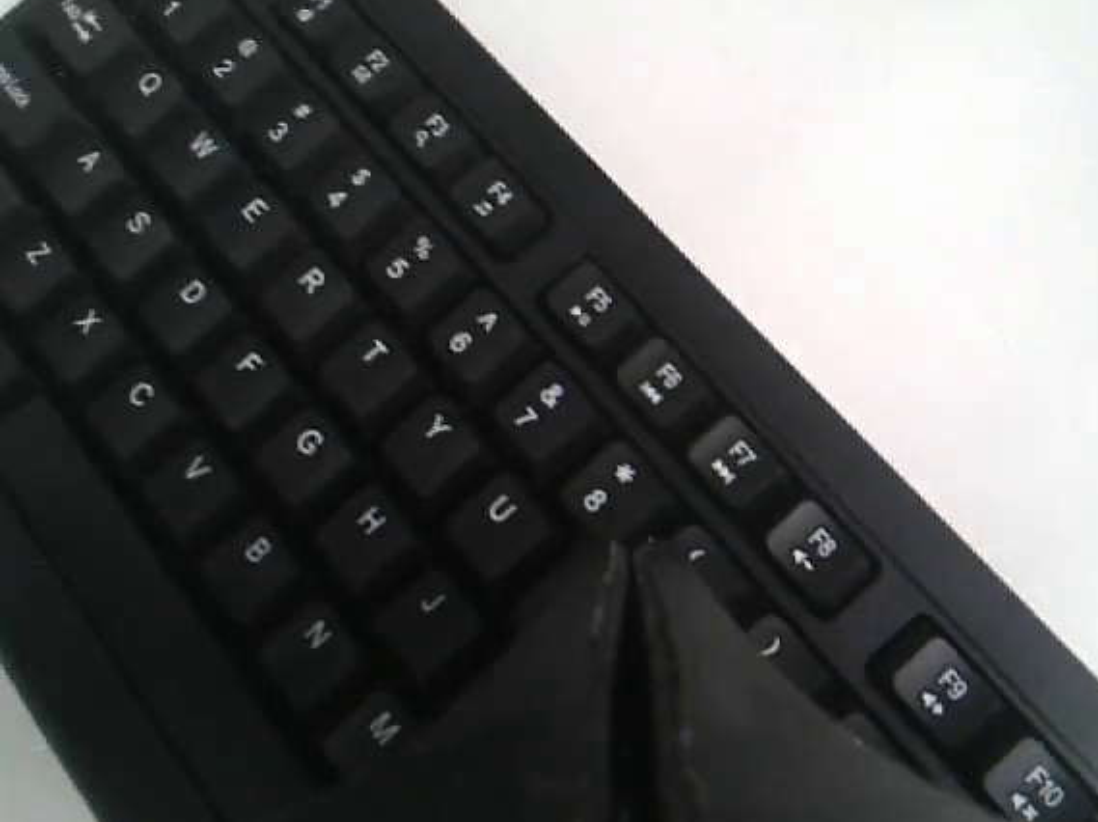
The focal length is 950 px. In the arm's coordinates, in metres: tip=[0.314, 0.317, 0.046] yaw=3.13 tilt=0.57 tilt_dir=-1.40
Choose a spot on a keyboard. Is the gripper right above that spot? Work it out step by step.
Keyboard: at (354, 354)
Where the gripper would land: (646, 645)
Gap right in the picture ≈ -0.054 m
Gap up in the picture ≈ 0.050 m
Picture right, in the arm's axes = (cos(yaw), sin(yaw)) = (cos(3.13), sin(3.13)) = (-1.000, 0.012)
Picture up, in the arm's axes = (-sin(yaw), cos(yaw)) = (-0.012, -1.000)
Move = gap right × picture right + gap up × picture up = -0.054 × (-1.000, 0.012) + 0.050 × (-0.012, -1.000) = (0.053, -0.051) m
Target = tip + move = (0.314, 0.317) + (0.053, -0.051) = (0.367, 0.266) m
Length of the move = √(0.053² + (-0.051)²) = 0.074 m
Lined up (within 0.02 m)? 0.074 ≥ 0.02, so no
